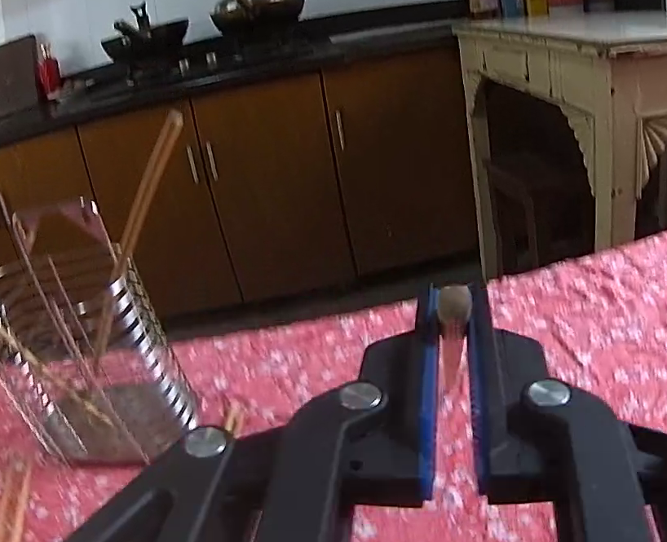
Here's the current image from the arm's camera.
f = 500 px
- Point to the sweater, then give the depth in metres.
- sweater not visible
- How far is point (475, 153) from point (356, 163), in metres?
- about 0.33 m
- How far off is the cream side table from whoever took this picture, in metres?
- about 0.54 m
